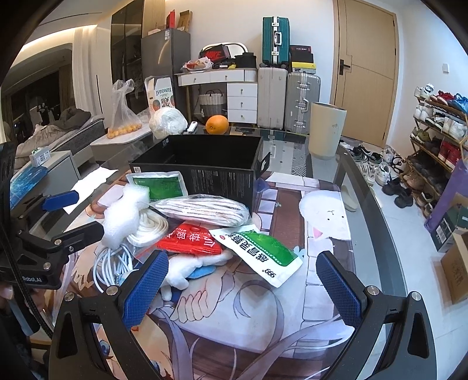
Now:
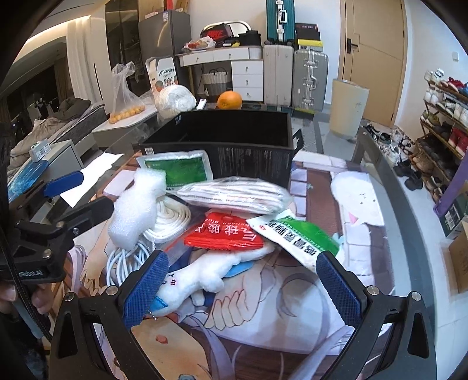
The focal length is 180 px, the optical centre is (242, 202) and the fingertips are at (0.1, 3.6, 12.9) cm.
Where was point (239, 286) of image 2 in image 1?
[202, 287]
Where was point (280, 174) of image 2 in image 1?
[244, 193]
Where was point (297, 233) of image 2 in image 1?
[252, 243]
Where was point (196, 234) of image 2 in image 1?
[167, 239]
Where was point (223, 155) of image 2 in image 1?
[196, 176]
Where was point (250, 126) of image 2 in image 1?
[227, 150]
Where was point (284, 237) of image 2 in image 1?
[239, 246]
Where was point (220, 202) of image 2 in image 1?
[189, 214]
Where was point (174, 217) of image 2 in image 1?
[154, 226]
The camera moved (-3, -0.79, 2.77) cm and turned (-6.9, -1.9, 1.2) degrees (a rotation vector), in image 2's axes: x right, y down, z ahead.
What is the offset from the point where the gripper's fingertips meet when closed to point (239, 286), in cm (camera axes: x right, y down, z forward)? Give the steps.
In image 1: (202, 287)
Lens distortion: too large to triangulate
Depth by eye ≈ 14.4 cm
Right of the camera ≈ -0.3 cm
Down from the camera ≈ 7.2 cm
From the fingertips = (right, down, depth) − fingertips = (-0.3, 7.2, 14.4) − (0.1, 3.6, 12.9) = (-0.4, 3.6, 1.5) cm
Would closing now pinch that exact spot? no
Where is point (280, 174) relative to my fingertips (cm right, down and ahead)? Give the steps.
In image 1: (244, 193)
Lens distortion: small
With the camera's turn undone = (244, 193) rotated by (6.9, 1.9, -1.2) degrees = (250, 171)
Parallax in x = 250 − 280 = -30 px
Pixels from centre = 250 − 242 = 8 px
Depth = (focal length × move right − pixels from centre × move ahead) / parallax = (180 × (-3) − 8 × 2.77) / (-30) = (-540 − 22.16) / (-30) = -562.16 / (-30) = 18.7 cm
Right of the camera ≈ 4.1 cm
Down from the camera ≈ -3.0 cm
From the fingertips = (right, down, depth) − fingertips = (4.1, -3.0, 18.7) − (0.1, 3.6, 12.9) = (4.0, -6.6, 5.8) cm
Would closing now pinch that exact spot? no
